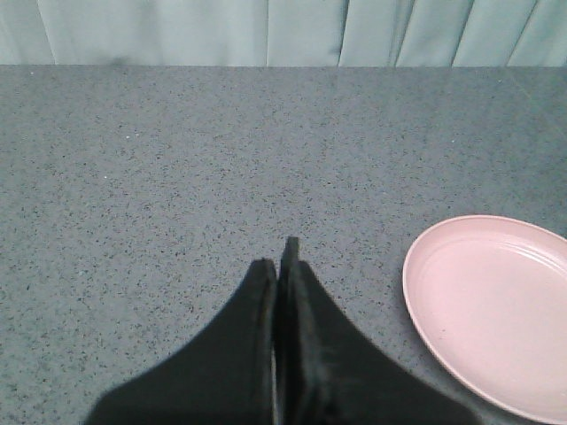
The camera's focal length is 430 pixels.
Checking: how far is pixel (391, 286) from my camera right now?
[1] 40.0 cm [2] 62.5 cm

[1] 40.0 cm

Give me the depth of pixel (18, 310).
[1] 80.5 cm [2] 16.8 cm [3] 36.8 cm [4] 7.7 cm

[3] 36.8 cm

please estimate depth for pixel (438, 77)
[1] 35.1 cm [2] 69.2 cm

[2] 69.2 cm

